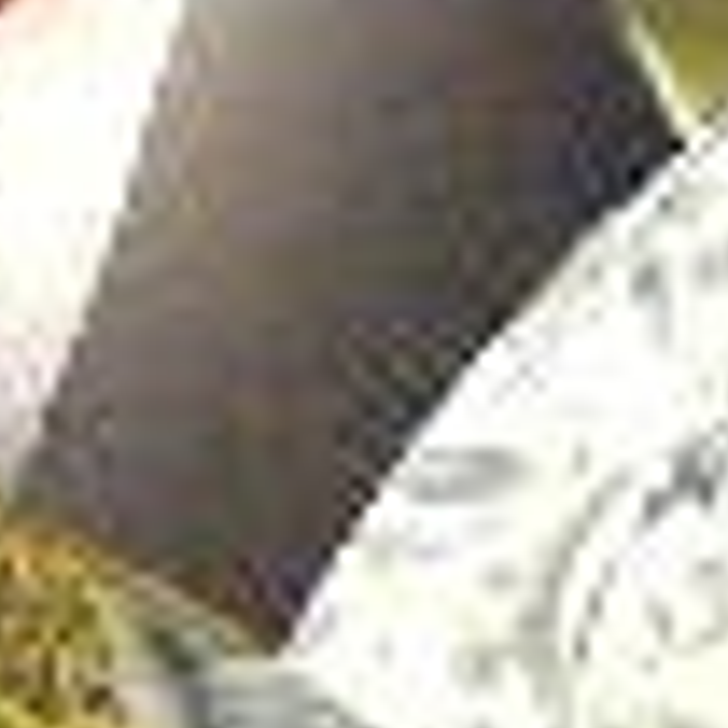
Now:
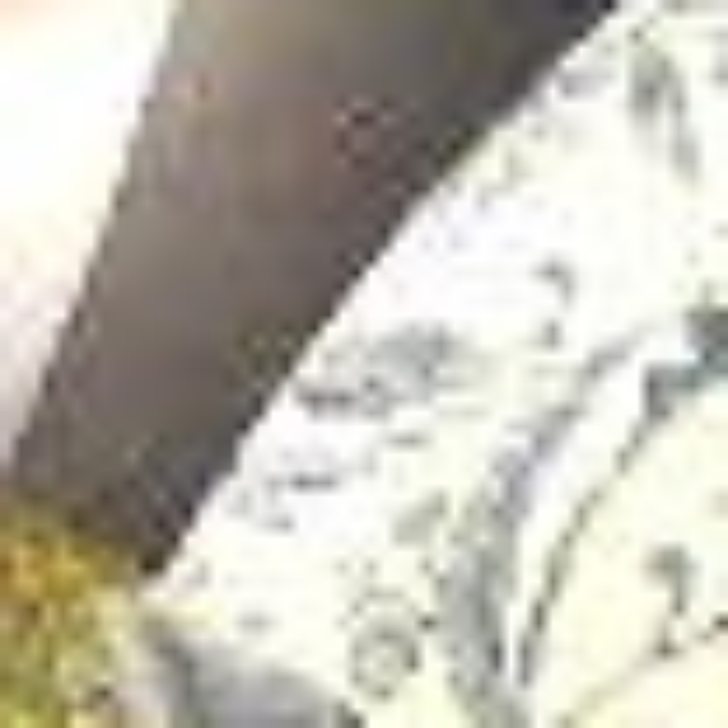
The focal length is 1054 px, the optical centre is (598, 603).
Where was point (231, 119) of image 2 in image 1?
[224, 146]
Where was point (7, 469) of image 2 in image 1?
[7, 475]
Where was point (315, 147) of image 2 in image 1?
[306, 179]
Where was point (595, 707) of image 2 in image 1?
[615, 693]
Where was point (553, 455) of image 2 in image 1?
[585, 540]
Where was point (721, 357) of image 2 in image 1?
[689, 482]
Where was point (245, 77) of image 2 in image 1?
[240, 113]
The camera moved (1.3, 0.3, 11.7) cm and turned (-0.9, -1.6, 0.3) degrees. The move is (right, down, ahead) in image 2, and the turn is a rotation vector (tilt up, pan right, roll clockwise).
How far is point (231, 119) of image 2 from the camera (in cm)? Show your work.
Match in image 1: (224, 146)
Lens distortion: too large to triangulate
Depth ≈ 214.1 cm
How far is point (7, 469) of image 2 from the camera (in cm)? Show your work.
Match in image 1: (7, 475)
Lens distortion: too large to triangulate
Depth ≈ 197.0 cm
